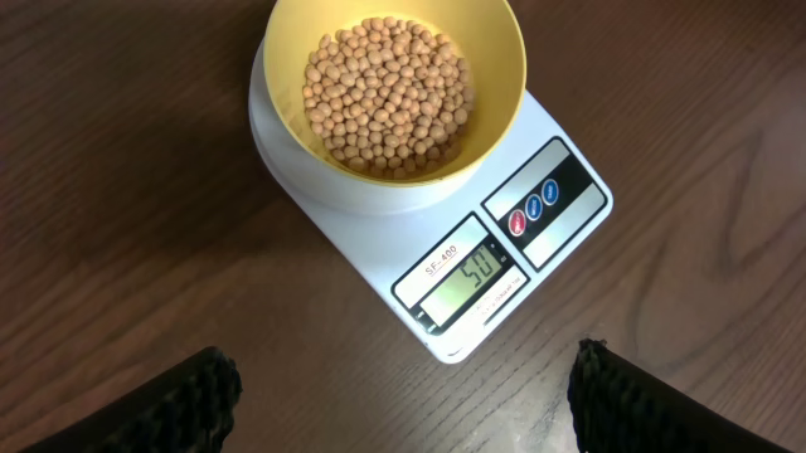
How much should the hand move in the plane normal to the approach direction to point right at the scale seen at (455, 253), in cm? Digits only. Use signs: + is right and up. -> (+2.9, -4.7)
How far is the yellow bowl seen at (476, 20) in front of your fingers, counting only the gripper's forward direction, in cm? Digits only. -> 16.4
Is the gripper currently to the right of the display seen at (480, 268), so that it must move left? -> No.
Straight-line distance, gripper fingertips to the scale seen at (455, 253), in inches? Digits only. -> 5.9
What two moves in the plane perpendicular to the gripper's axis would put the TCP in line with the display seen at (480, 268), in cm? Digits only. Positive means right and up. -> (+4.5, -5.6)
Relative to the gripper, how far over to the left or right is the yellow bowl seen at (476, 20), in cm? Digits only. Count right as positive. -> +3.7
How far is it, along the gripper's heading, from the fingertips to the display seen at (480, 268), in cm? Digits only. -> 13.7
